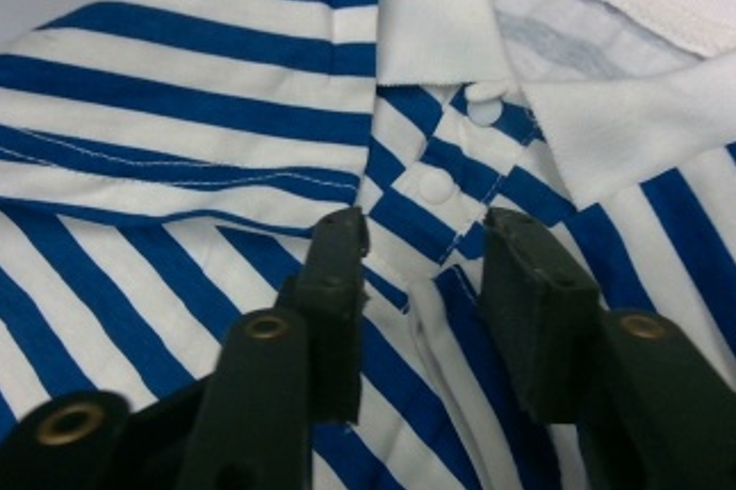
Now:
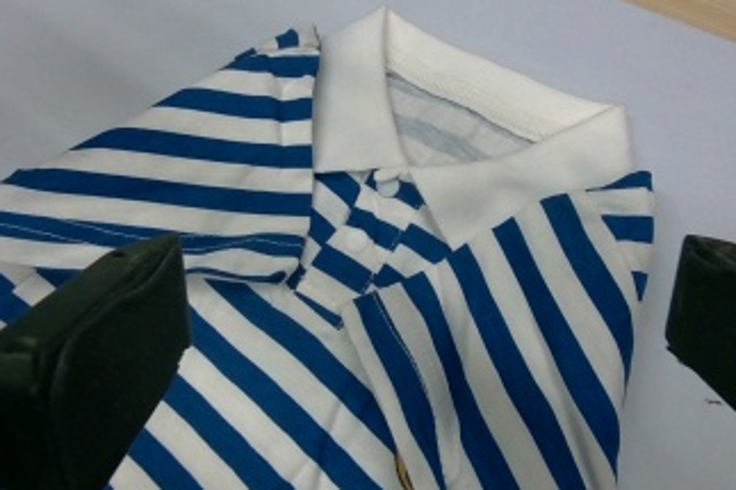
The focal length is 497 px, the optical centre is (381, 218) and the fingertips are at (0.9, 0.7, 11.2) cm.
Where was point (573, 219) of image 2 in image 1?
out of view
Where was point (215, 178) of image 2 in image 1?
[236, 84]
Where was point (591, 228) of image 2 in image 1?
out of view
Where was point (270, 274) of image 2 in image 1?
[308, 226]
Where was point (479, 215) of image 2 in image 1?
[621, 161]
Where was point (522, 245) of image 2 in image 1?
[696, 211]
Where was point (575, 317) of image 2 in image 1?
out of view
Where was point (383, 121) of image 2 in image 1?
[481, 17]
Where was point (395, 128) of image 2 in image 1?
[497, 28]
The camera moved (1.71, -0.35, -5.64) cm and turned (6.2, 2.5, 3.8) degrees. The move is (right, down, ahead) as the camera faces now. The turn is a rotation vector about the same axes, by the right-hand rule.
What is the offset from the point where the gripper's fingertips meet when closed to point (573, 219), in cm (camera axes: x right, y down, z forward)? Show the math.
Same point in image 1: out of view, so can't triangulate
Depth by eye ≈ 16.3 cm
Right of the camera = (x - centre x) * depth / focal length = (573 - 381) * 16.3 / 497 = 6.3 cm
Down from the camera = (y - centre y) * depth / focal length = (219 - 218) * 16.3 / 497 = 0.0 cm
From the fingertips = (right, down, depth) - fingertips = (6.3, 0.0, 16.3) - (0.9, 0.7, 11.2) = (5.4, -0.7, 5.1) cm
Would the fingertips close on that exact spot? no
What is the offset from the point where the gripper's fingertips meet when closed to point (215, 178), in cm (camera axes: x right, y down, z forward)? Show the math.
Same point in image 1: (236, 84)
Lens distortion: small
Corrected for the turn = (236, 84) rotated by (-6.2, -2.5, -3.8) degrees = (209, 149)
Disparity in y = 149 - 178 = -29 px
Pixels from centre = 149 - 218 = -69 px
Depth = (focal length * move down - pixels from centre * move ahead) / disparity = (497 * (-0.35) - (-69) * (-5.64)) / (-29) = (-173.95 - 389.16) / (-29) = -563.11 / (-29) = 19.4 cm
Right of the camera = (x - centre x) * depth / focal length = (215 - 381) * 19.4 / 497 = -6.5 cm
Down from the camera = (y - centre y) * depth / focal length = (178 - 218) * 19.4 / 497 = -1.6 cm
From the fingertips = (right, down, depth) - fingertips = (-6.5, -1.6, 19.4) - (0.9, 0.7, 11.2) = (-7.4, -2.3, 8.2) cm
Would the fingertips close on that exact spot? no
